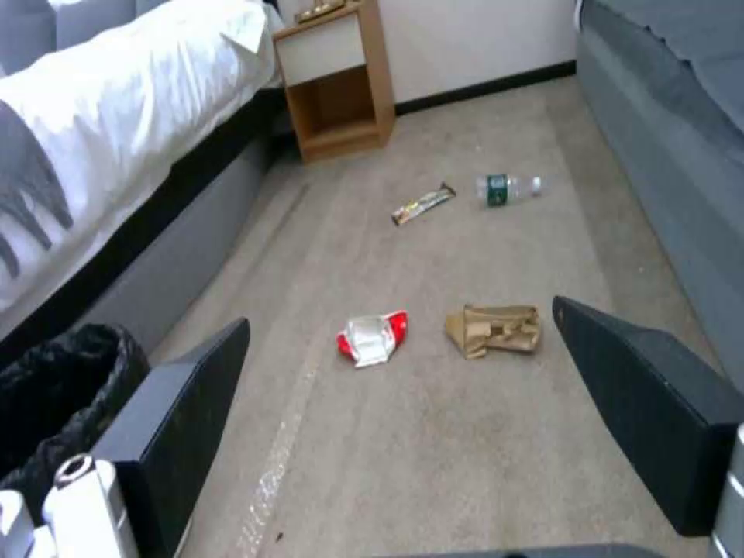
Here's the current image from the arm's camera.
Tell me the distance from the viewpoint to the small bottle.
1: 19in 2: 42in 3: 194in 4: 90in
2
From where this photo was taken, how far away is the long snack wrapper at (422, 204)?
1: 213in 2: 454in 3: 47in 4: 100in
3
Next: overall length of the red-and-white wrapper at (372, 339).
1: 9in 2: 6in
2
